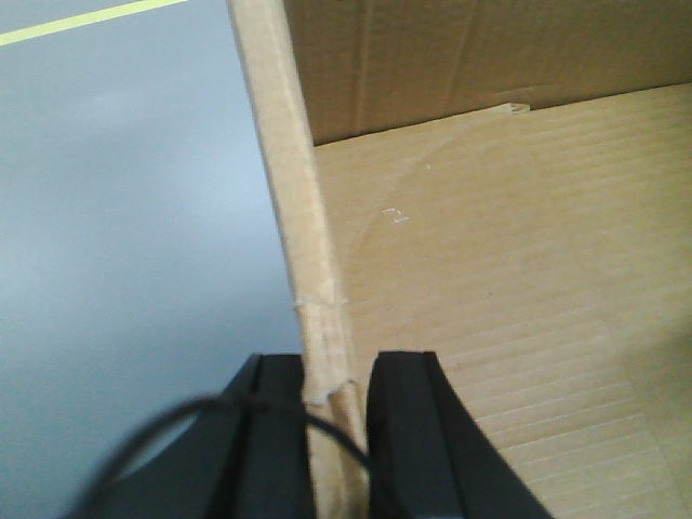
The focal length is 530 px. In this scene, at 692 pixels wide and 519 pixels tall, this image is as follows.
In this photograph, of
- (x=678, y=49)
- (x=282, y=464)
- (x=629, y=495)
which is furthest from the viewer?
(x=678, y=49)

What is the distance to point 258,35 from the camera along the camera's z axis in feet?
0.33

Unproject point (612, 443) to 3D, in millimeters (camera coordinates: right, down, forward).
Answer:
(139, 103, 267)

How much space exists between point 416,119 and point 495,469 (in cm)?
27.7

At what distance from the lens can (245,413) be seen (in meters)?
0.09

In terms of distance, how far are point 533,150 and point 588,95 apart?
0.189ft

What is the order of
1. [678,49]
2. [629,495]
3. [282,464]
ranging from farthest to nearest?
[678,49] → [629,495] → [282,464]

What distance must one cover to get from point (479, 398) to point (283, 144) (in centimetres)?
21.9

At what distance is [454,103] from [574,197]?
3.60 inches

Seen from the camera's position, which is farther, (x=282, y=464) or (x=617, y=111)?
(x=617, y=111)

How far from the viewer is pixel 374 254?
0.30 metres

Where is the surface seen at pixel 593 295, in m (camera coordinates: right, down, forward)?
(0.143, 0.033, 0.296)

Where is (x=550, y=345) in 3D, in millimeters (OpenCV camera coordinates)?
(116, 58, 285)

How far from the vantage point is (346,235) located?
305mm

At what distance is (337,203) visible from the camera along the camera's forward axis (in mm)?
312

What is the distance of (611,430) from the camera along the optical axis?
269 millimetres

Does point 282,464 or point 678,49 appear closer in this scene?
point 282,464

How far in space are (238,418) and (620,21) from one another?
11.74 inches

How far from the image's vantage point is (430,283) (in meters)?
0.29

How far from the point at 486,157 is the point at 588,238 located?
0.07 meters

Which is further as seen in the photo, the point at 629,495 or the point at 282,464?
the point at 629,495

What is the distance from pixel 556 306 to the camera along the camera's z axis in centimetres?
29.3

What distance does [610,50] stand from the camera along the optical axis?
30.4 centimetres
